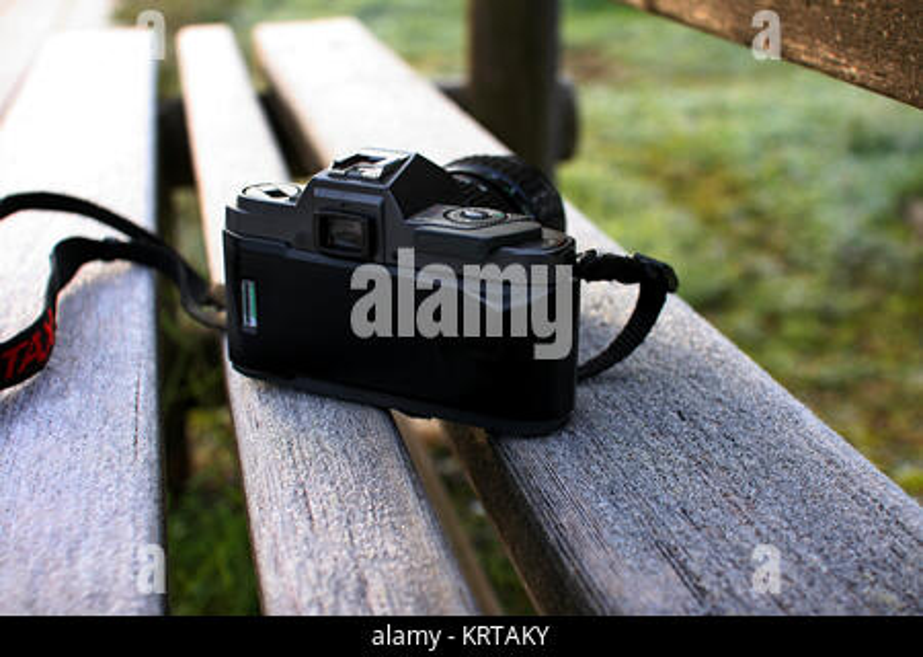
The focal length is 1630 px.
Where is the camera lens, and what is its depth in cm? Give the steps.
Pixel: (509, 187)
Edges: (446, 165), (563, 210)
Size in the image = √((563 - 446)² + (210 - 165)²) = 125 px
Actual size ≈ 5.2 cm
Distance from the camera = focal length × actual size / size in the image = 1630 × 5.2 / 125 = 67.8 cm
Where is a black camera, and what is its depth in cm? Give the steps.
Pixel: (409, 290)
Edges: (224, 253), (573, 319)
Size in the image = √((573 - 224)² + (319 - 253)²) = 355 px
Actual size ≈ 12.9 cm
Distance from the camera = focal length × actual size / size in the image = 1630 × 12.9 / 355 = 59.2 cm
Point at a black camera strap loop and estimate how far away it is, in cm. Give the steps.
Pixel: (643, 308)
Edges: (608, 368), (638, 253)
Size in the image = √((638 - 608)² + (368 - 253)²) = 119 px
Actual size ≈ 4.5 cm
Distance from the camera = focal length × actual size / size in the image = 1630 × 4.5 / 119 = 61.6 cm
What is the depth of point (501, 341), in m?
0.571
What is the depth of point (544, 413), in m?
0.585
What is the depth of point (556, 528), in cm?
54.0
